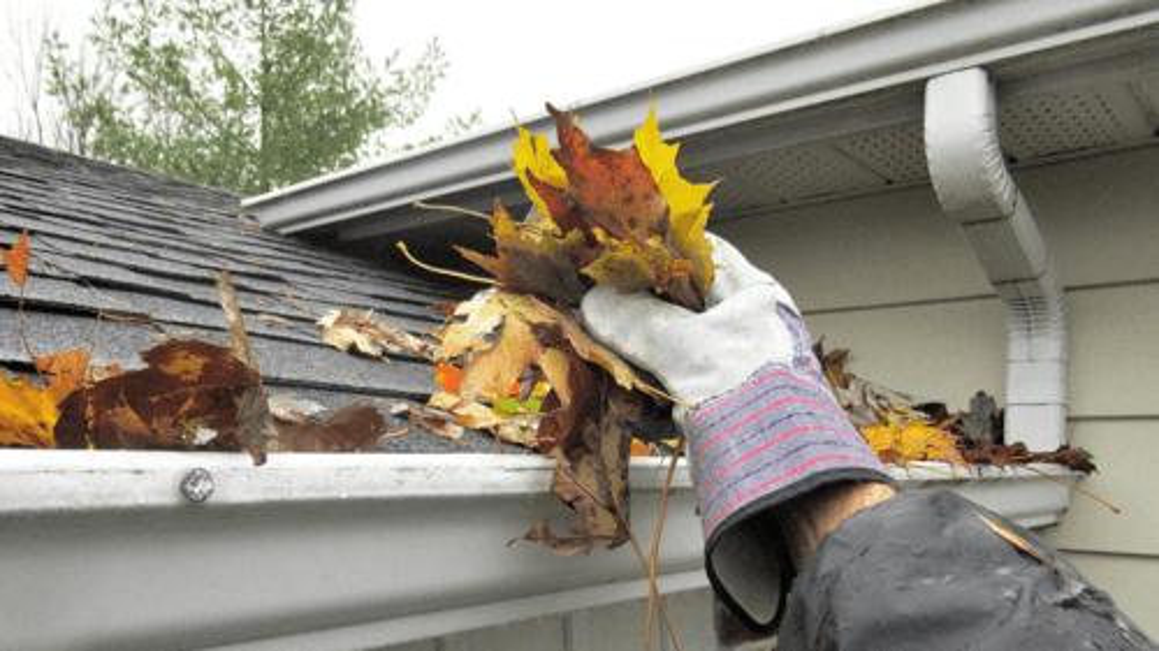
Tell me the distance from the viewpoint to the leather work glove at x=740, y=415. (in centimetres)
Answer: around 61 centimetres
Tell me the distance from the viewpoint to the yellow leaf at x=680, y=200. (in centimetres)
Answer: around 68 centimetres
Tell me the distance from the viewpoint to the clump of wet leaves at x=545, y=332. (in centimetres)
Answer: around 68 centimetres
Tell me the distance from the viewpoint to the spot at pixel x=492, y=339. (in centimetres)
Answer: around 66 centimetres
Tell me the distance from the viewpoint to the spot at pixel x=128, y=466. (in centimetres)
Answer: around 47 centimetres
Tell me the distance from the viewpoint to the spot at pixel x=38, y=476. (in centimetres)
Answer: around 45 centimetres
